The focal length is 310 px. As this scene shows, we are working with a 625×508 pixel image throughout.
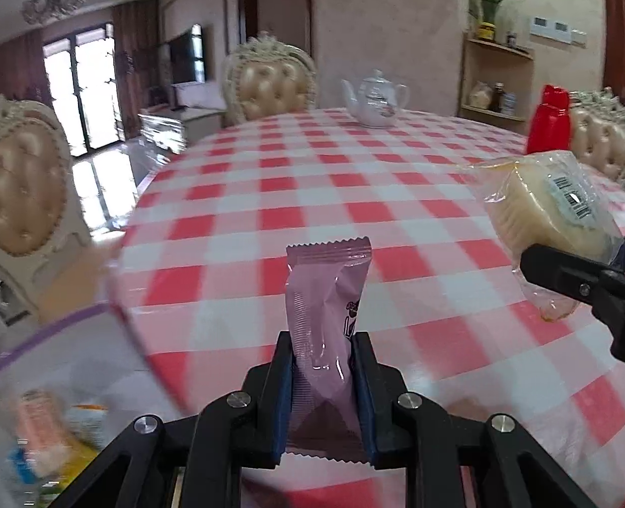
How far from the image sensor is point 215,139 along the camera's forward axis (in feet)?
2.390

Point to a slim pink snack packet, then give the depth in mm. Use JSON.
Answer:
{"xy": [324, 316], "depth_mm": 109}

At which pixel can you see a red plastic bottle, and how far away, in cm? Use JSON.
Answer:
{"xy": [548, 122], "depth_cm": 57.8}

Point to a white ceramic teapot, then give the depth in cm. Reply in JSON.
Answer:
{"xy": [377, 102], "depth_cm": 77.3}

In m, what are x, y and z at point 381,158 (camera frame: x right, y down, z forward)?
(0.134, -0.186, 0.576)

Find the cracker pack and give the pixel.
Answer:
[543, 205]

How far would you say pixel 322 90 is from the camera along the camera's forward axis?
198.8cm

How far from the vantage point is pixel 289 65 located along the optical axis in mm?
1389

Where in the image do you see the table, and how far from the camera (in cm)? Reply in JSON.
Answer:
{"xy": [377, 195], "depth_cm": 43.5}

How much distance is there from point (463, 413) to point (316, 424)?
135mm

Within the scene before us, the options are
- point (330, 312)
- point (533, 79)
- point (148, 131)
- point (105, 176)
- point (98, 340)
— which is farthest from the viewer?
point (148, 131)

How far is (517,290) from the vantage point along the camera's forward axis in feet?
0.863

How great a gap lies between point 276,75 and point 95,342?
4.853 feet

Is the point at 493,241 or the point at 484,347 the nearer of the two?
the point at 484,347

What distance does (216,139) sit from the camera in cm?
72.8

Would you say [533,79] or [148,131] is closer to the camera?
[533,79]

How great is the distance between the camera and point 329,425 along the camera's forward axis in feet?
0.297

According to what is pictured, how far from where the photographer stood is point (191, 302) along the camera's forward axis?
0.847ft

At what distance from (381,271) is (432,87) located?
1.517 metres

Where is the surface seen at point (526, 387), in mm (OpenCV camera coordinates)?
(159, 99, 175)

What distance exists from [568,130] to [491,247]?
0.623 metres

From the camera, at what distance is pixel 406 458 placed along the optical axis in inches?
2.36
